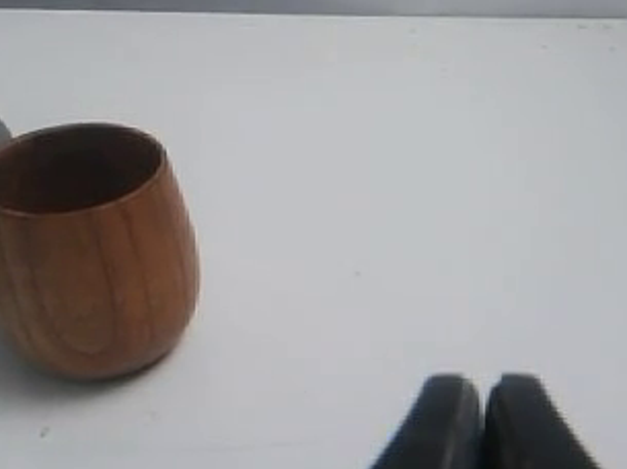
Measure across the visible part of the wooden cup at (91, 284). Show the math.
Real size: about 9.5 cm
Edges: (62, 126), (108, 377)
Size in the image = sqrt((108 - 62)^2 + (377 - 126)^2) = 255 px
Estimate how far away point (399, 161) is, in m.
0.529
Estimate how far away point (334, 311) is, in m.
0.421
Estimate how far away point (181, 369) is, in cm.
38.8
